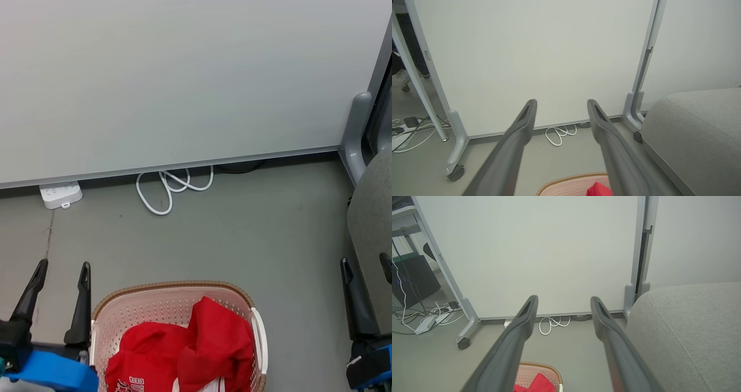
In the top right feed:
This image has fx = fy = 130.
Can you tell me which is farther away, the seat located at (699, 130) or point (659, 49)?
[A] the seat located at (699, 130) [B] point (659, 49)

[B] point (659, 49)

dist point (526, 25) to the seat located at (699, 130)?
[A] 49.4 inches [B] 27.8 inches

[B] 27.8 inches

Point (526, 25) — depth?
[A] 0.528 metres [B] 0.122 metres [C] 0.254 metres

[A] 0.528 metres

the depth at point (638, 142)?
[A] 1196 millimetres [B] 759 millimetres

[B] 759 millimetres

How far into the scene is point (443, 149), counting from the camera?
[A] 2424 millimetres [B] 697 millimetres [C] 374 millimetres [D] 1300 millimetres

[B] 697 millimetres

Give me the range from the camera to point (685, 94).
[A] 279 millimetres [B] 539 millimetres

[B] 539 millimetres

